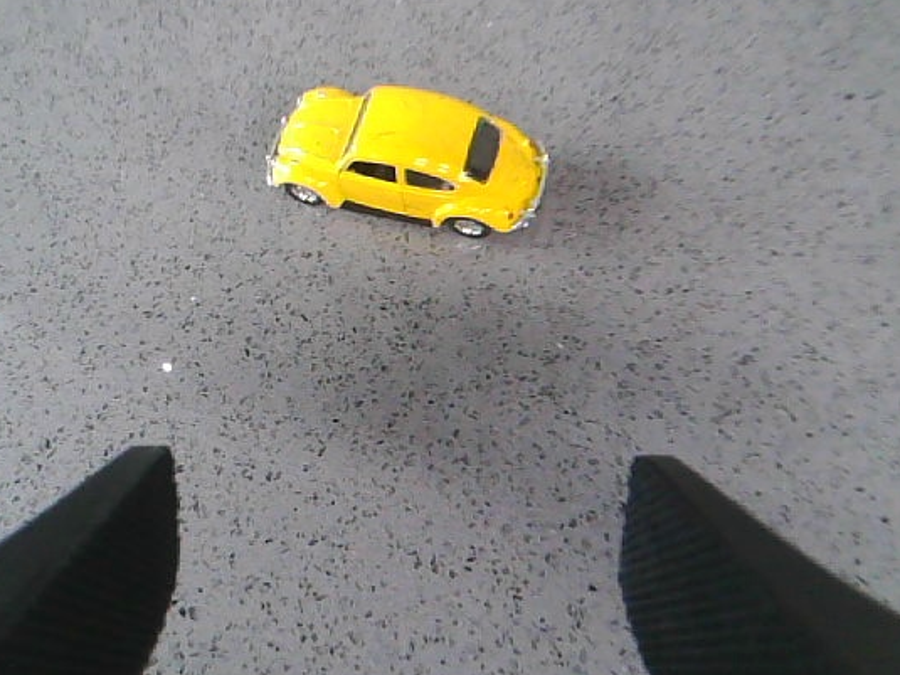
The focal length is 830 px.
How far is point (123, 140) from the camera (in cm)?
36.5
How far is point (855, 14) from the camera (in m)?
0.347
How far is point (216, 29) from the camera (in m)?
0.386
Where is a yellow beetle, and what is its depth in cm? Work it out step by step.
Position in the image: (402, 152)
Edge pixels: (282, 130), (544, 182)
Size in the image = √((544 − 282)² + (182 − 130)²) = 267 px
Real size ≈ 10.5 cm
Distance from the camera = focal length × real size ÷ size in the image = 830 × 10.5 ÷ 267 = 32.6 cm
